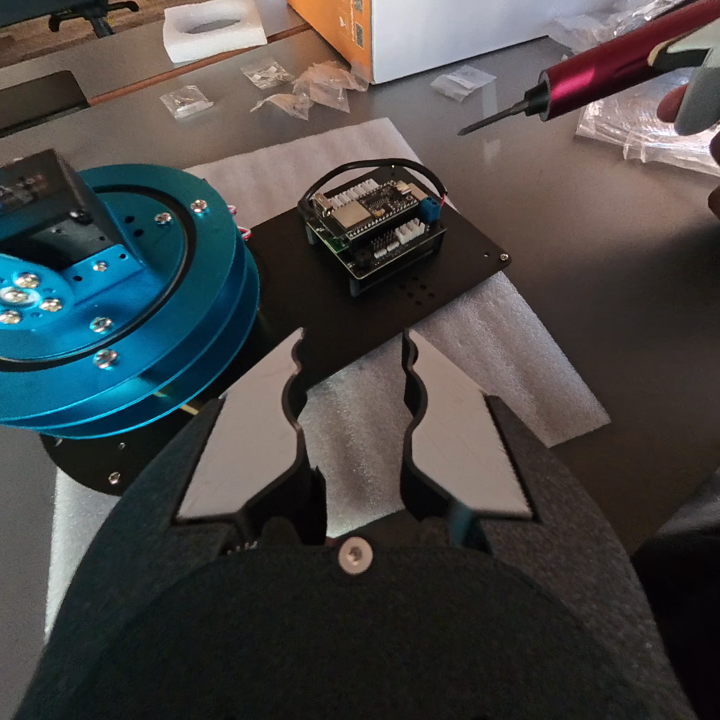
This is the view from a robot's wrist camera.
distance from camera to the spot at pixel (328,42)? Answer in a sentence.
The camera sees the spot at pixel (328,42) at a depth of 37.0 cm.

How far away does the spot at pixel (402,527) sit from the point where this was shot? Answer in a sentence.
Looking through the camera, the spot at pixel (402,527) is about 14.4 cm away.

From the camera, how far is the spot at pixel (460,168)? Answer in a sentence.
The estimated depth of the spot at pixel (460,168) from the camera is 25.4 cm.

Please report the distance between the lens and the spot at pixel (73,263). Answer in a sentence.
In this image, the depth of the spot at pixel (73,263) is roughly 9.7 cm.

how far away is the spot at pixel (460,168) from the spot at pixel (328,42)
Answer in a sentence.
The Euclidean distance from the spot at pixel (328,42) to the spot at pixel (460,168) measures 28.3 cm.

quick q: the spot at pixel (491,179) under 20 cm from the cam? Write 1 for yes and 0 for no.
0

